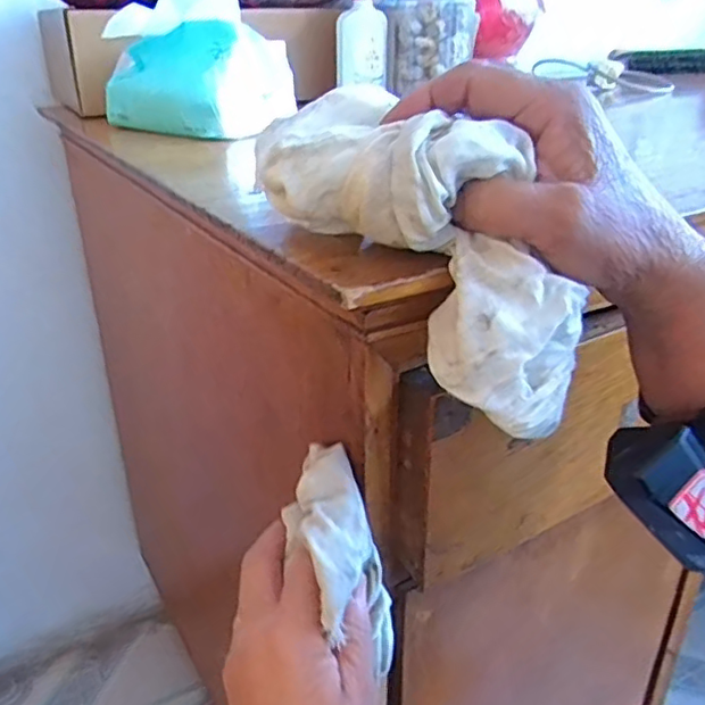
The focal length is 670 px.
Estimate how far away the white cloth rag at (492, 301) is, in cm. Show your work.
Edge pixels: (274, 121), (558, 427)
Physical size: about 16.3 cm
Apparent size = sqrt((558 - 274)^2 + (427 - 121)^2) = 417 px
Depth = focal length * physical size / apparent size = 670 * 16.3 / 417 = 26.2 cm
